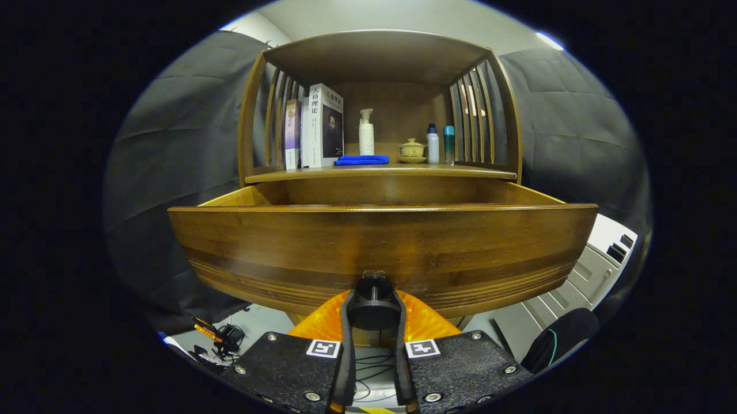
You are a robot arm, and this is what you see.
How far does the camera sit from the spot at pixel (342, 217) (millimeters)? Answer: 128mm
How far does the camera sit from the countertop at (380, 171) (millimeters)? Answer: 292mm
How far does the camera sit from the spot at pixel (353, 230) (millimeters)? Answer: 132mm
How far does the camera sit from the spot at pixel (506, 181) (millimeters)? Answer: 287mm
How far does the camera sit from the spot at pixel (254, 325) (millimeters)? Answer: 702mm
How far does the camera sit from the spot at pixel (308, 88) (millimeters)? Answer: 510mm
